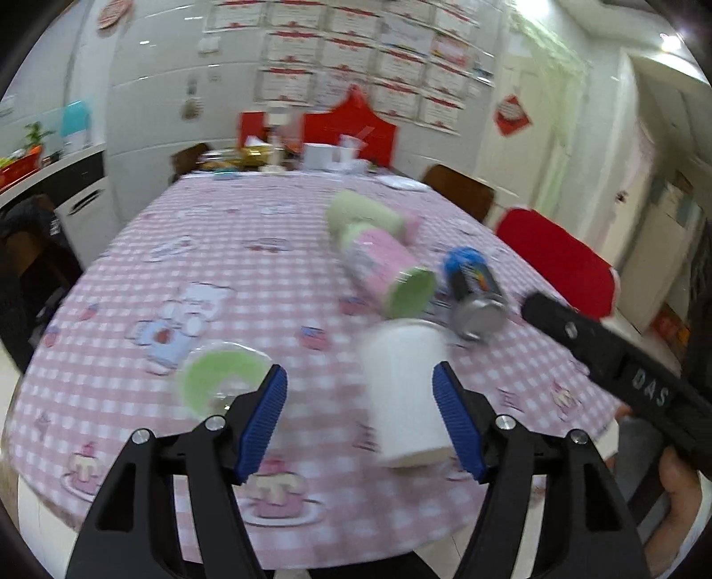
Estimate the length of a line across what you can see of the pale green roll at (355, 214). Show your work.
Real size ≈ 11.1 cm
Opposite edges: (325, 214), (403, 216)
Apparent size = √((403 - 325)² + (216 - 214)²) = 78 px
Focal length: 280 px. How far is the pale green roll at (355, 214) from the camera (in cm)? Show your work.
Distance from the camera = focal length · real size / apparent size = 280 · 11.1 / 78 = 39.8 cm
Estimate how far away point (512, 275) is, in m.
0.445
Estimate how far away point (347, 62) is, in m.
0.926
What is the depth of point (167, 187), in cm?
105.4
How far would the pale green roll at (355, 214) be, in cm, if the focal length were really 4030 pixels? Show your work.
Distance from the camera = focal length · real size / apparent size = 4030 · 11.1 / 78 = 573.5 cm
